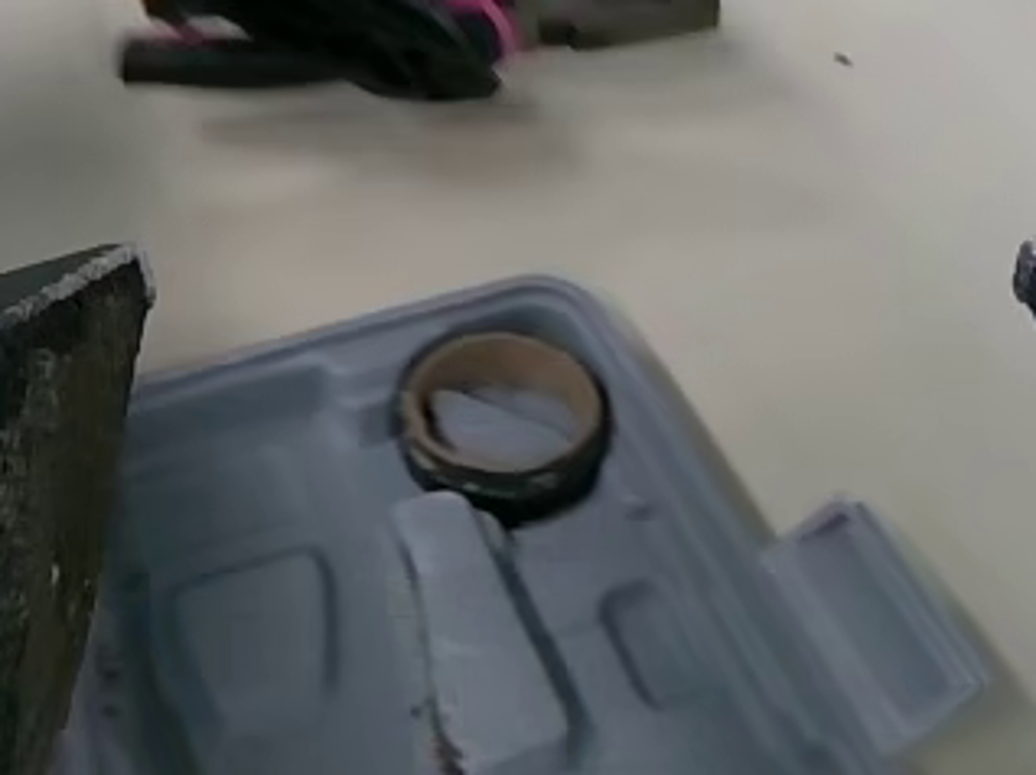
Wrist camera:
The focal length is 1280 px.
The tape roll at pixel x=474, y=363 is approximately 0.043m in width.
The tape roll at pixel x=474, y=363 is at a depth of 0.268m.
